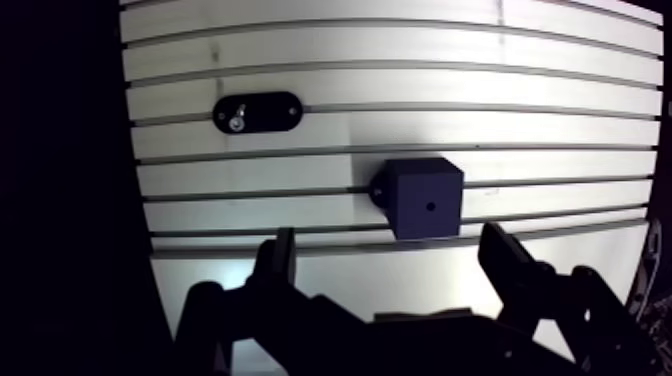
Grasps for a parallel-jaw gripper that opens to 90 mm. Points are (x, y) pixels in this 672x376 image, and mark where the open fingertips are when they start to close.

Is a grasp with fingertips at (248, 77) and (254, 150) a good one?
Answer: Yes

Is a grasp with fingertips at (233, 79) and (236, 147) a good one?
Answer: Yes

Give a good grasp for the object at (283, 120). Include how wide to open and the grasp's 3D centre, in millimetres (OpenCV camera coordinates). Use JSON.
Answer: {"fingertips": [[250, 76], [258, 150]], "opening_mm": 86, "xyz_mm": [-77, -90, 431]}

